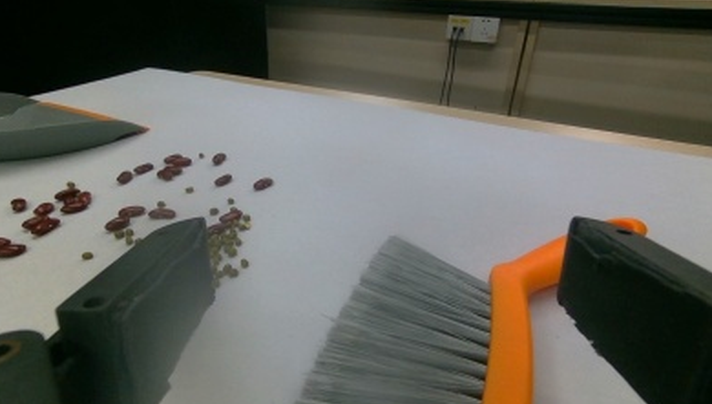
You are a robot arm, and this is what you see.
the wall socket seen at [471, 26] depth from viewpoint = 1.362 m
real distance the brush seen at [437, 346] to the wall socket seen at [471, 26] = 1.407 m
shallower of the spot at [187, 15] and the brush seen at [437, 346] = the brush seen at [437, 346]
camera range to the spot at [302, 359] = 0.167 m
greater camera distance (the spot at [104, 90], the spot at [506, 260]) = the spot at [104, 90]
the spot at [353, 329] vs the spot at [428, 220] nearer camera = the spot at [353, 329]
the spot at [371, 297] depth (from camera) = 0.199 m
